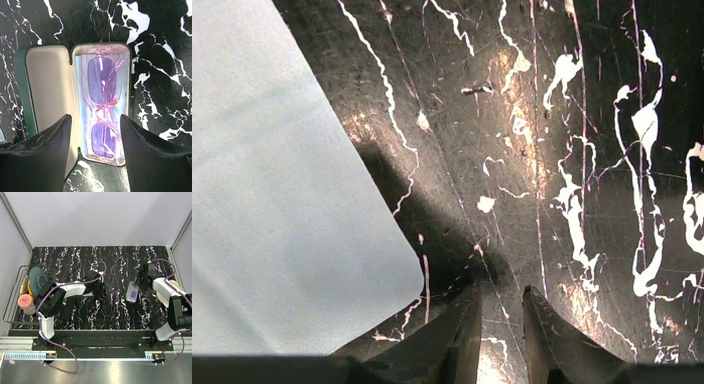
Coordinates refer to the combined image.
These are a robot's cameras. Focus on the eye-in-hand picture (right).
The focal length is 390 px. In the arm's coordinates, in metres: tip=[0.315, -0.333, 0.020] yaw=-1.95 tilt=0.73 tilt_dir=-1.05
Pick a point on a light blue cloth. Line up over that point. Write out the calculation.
Light blue cloth: at (284, 189)
Where the gripper would land: (492, 286)
Offset right in the image ≈ -0.066 m
Offset up in the image ≈ 0.045 m
Image right, in the arm's axes = (cos(yaw), sin(yaw)) = (cos(-1.95), sin(-1.95)) = (-0.370, -0.929)
Image up, in the arm's axes = (-sin(yaw), cos(yaw)) = (0.929, -0.370)
Move = offset right × image right + offset up × image up = -0.066 × (-0.370, -0.929) + 0.045 × (0.929, -0.370) = (0.066, 0.045) m
Target = tip + move = (0.315, -0.333) + (0.066, 0.045) = (0.381, -0.288) m
Distance to move = √(0.066² + 0.045²) = 0.080 m
Lined up already (within 0.02 m)? 0.080 ≥ 0.02, so no
